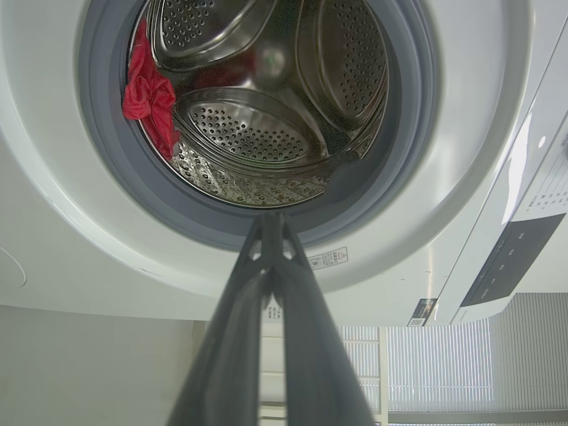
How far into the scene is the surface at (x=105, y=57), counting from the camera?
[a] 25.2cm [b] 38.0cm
[a]
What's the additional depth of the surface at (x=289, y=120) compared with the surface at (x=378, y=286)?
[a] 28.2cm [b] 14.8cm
[a]
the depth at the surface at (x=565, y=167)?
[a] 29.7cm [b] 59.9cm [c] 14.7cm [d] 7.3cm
[a]
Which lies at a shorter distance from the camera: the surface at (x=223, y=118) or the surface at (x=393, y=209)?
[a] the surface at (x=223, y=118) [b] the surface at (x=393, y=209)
[b]
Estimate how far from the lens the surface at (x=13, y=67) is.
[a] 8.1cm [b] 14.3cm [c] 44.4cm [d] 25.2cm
[d]
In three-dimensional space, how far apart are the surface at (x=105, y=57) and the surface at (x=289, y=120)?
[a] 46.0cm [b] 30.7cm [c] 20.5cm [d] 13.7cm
[a]
